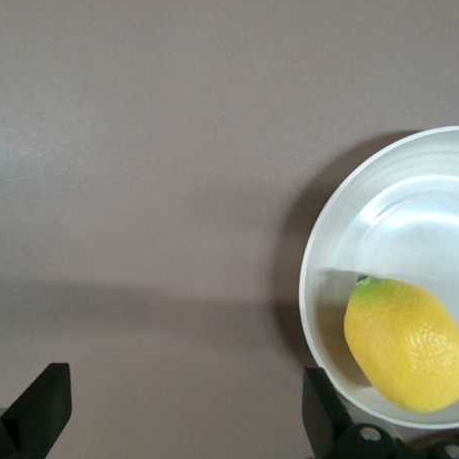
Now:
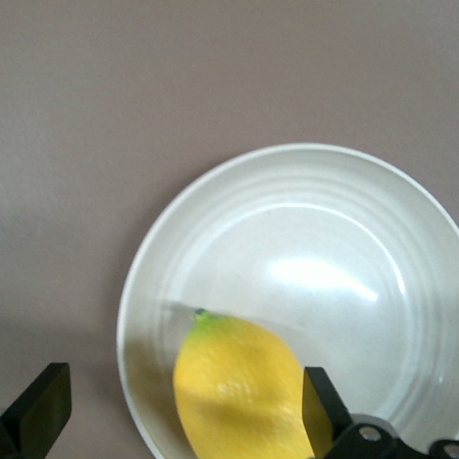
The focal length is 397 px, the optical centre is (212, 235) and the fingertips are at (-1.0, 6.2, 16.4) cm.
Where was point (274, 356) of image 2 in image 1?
[435, 309]
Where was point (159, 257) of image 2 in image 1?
[320, 236]
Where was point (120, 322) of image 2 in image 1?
[301, 290]
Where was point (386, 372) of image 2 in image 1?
out of view
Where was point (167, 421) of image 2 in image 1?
[326, 345]
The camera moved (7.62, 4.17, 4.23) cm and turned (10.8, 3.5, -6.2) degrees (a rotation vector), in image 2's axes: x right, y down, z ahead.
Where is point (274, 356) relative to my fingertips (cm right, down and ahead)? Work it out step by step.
Same point in image 1: (435, 309)
Lens distortion: small
Without the rotation = (435, 309) rotated by (-10.8, -3.5, 6.2) degrees = (403, 410)
Parallax in x = 403 − 274 = 129 px
Pixels from centre = 403 − 212 = 191 px
Depth = (focal length × move right − pixels from centre × move ahead) ÷ parallax = (397 × 7.62 − 191 × 4.23) ÷ 129 = (3025.14 − 807.93) ÷ 129 = 2217.21 ÷ 129 = 17.2 cm
Right of the camera = (x − centre x) × depth ÷ focal length = (274 − 212) × 17.2 ÷ 397 = 2.7 cm
Down from the camera = (y − centre y) × depth ÷ focal length = (356 − 235) × 17.2 ÷ 397 = 5.2 cm
From the fingertips = (right, down, depth) − fingertips = (2.7, 5.2, 17.2) − (-1.0, 6.2, 16.4) = (3.7, -1.0, 0.8) cm
Between the fingers? maybe
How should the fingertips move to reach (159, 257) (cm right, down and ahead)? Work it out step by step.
Same point in image 1: (320, 236)
Lens distortion: small
Without the rotation = (320, 236) rotated by (-10.8, -3.5, 6.2) degrees = (291, 322)
Parallax in x = 291 − 159 = 132 px
Pixels from centre = 291 − 212 = 79 px
Depth = (focal length × move right − pixels from centre × move ahead) ÷ parallax = (397 × 7.62 − 79 × 4.23) ÷ 132 = (3025.14 − 334.17) ÷ 132 = 2690.97 ÷ 132 = 20.4 cm
Right of the camera = (x − centre x) × depth ÷ focal length = (159 − 212) × 20.4 ÷ 397 = -2.7 cm
Down from the camera = (y − centre y) × depth ÷ focal length = (257 − 235) × 20.4 ÷ 397 = 1.1 cm
From the fingertips = (right, down, depth) − fingertips = (-2.7, 1.1, 20.4) − (-1.0, 6.2, 16.4) = (-1.7, -5.1, 4.0) cm
Between the fingers? no
